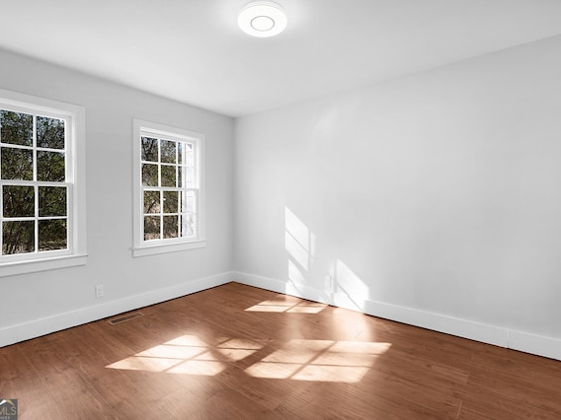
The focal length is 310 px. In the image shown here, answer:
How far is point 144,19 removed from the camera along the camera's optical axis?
2.37 meters

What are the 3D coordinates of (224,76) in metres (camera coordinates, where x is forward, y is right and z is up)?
(3.46, -0.63, 1.50)

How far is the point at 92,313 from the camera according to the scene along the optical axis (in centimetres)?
340

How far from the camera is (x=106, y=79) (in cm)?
351

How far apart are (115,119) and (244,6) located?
2.24 meters

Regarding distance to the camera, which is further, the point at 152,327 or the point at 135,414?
the point at 152,327

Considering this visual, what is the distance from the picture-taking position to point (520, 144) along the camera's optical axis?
290 cm

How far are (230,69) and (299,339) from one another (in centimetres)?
287

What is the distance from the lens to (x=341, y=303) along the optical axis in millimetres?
3998

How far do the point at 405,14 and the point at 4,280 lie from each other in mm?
4134

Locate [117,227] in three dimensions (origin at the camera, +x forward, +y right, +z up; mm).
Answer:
(3657, -1958, -207)

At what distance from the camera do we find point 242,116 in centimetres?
509

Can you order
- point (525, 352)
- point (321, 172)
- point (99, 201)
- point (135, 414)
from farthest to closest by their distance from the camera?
point (321, 172)
point (99, 201)
point (525, 352)
point (135, 414)

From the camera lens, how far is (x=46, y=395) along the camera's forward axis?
2093 millimetres

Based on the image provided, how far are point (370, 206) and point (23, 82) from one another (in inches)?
152

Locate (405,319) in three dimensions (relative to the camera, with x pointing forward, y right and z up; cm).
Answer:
(350, 138, -122)

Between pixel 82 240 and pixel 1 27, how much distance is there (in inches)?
79.4

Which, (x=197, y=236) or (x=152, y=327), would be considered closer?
(x=152, y=327)

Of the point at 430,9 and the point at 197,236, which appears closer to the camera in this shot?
the point at 430,9

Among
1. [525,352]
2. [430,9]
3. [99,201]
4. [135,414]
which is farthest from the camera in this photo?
[99,201]

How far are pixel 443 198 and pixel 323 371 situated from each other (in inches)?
82.9

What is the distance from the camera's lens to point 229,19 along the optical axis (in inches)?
94.2

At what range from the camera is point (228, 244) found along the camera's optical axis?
517 cm
